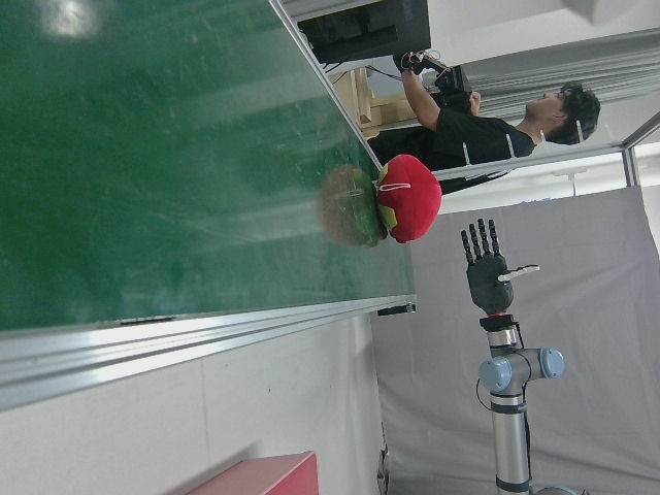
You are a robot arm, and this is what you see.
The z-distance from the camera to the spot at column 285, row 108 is 384 mm.
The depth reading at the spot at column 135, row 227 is 177 mm.
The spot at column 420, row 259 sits 1648 mm from the camera.
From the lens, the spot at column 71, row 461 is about 388 mm away.
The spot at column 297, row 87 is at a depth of 430 mm.
